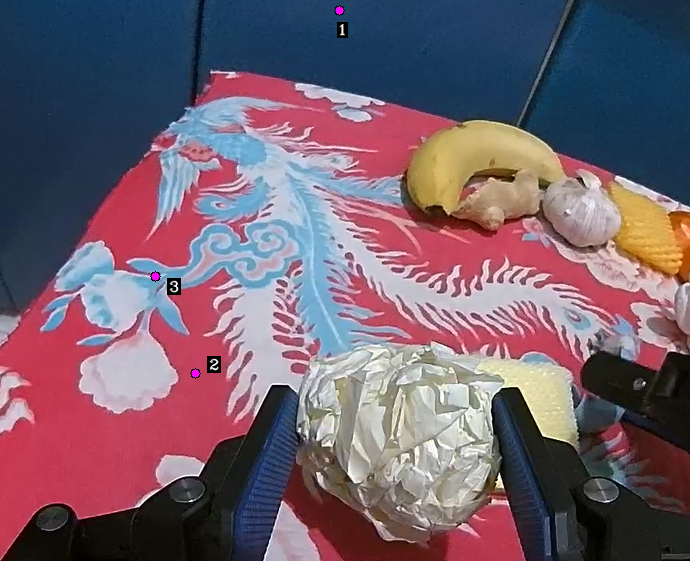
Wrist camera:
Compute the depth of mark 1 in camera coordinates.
The scene depth at mark 1 is 16.9 inches.

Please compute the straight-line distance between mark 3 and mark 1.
The distance of mark 3 from mark 1 is about 14.0 inches.

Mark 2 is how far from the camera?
The depth of mark 2 is 7.0 inches.

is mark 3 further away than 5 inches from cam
yep

